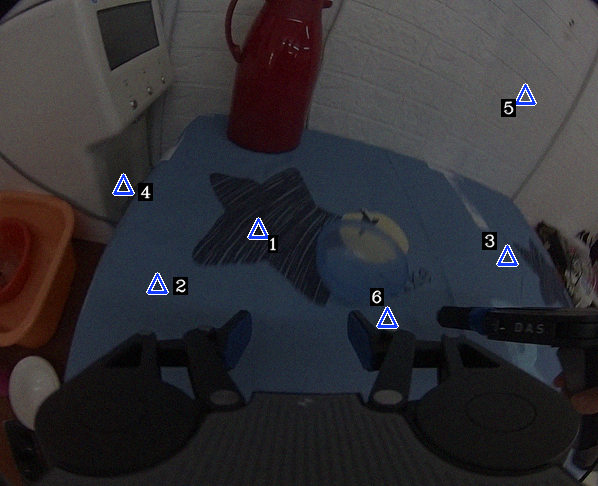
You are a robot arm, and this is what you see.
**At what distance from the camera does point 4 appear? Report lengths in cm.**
46.0 cm

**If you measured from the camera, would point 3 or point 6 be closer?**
point 6

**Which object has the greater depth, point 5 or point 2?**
point 5

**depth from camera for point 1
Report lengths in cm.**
33.2 cm

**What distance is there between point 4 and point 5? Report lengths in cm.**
93.5 cm

